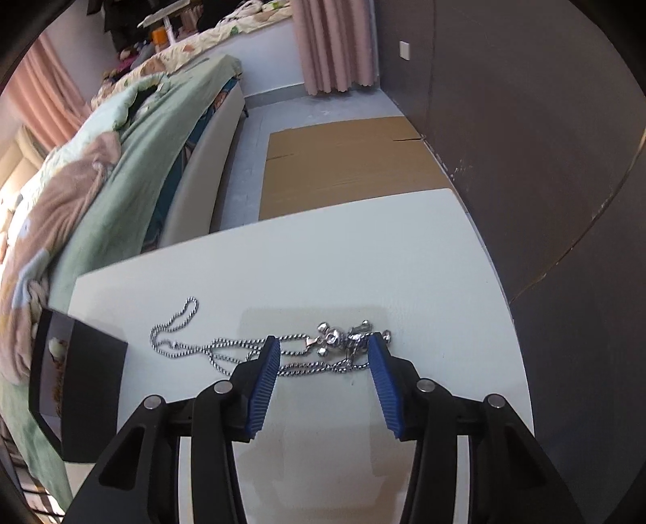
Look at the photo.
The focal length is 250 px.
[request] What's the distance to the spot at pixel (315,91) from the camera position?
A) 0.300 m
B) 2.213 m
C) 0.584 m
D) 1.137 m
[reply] D
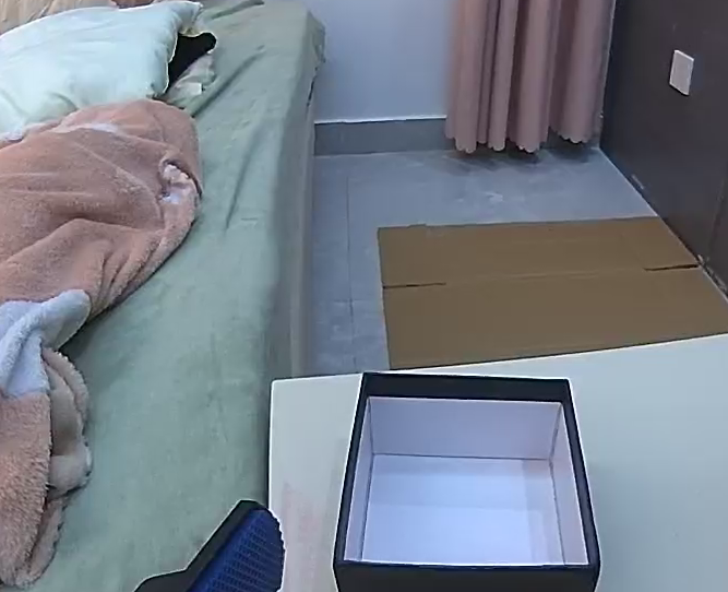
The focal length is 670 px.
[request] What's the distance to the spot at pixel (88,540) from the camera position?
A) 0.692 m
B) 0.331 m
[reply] B
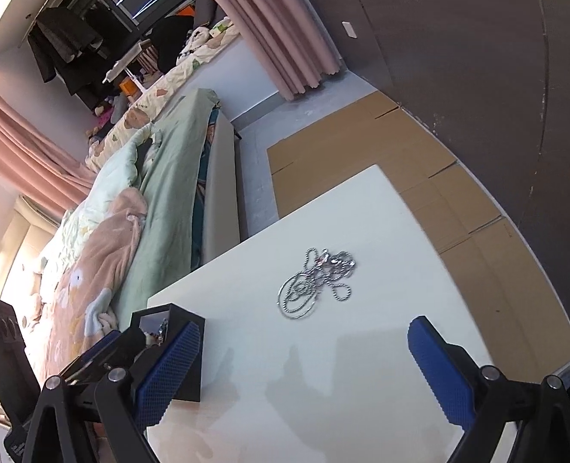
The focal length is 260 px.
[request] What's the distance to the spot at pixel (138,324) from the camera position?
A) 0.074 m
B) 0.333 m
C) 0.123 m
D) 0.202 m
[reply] B
